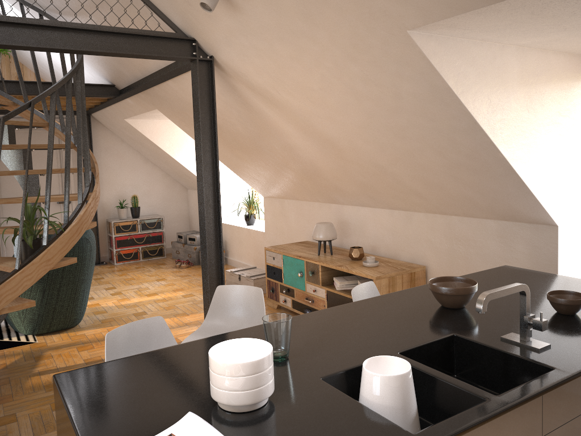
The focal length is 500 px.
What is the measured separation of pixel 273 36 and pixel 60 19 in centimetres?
285

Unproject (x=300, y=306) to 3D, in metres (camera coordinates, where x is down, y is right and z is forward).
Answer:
(1.07, 0.10, 4.89)

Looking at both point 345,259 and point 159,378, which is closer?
point 159,378

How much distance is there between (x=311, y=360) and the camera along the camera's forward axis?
1690 mm

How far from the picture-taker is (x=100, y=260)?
26.1 ft

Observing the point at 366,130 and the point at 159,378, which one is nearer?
the point at 159,378

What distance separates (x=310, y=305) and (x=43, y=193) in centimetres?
496

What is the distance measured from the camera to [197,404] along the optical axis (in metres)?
1.42

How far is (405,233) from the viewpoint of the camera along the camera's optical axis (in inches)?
175

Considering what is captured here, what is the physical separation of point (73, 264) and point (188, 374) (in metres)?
3.57

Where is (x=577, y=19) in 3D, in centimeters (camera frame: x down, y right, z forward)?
(-83, 135, 237)

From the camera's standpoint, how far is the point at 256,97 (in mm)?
4046

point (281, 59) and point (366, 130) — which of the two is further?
point (366, 130)

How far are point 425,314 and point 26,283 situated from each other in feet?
9.00

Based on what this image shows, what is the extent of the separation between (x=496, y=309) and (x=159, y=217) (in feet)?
22.2

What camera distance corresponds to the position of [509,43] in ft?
9.44

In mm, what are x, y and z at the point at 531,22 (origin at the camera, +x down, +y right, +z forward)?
(-829, 1154, 2402)

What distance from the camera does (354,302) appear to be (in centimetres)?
233

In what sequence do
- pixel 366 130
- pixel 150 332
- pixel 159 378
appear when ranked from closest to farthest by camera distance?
pixel 159 378
pixel 150 332
pixel 366 130

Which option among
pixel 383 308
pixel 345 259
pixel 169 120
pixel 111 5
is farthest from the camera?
pixel 169 120

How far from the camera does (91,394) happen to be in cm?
150

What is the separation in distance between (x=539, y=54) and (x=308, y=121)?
1.64 m

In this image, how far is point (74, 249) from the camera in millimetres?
4757
